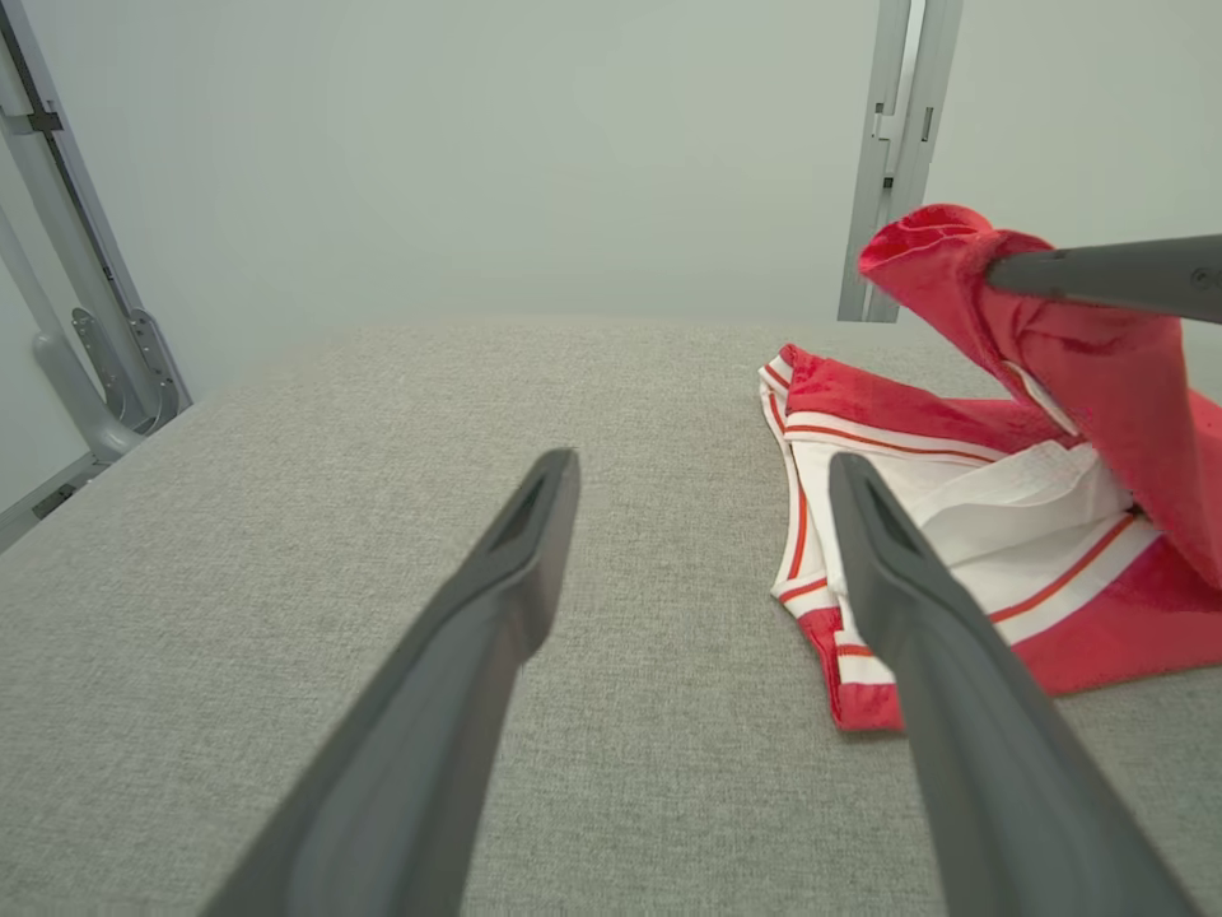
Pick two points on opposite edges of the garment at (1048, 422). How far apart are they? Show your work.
True size ≈ 16.4 cm
Edge pixels: (1013, 233), (1097, 686)
Apparent size = √((1097 - 1013)² + (686 - 233)²) = 461 px
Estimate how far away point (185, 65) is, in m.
0.698
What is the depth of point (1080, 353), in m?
0.216
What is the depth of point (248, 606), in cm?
25.1
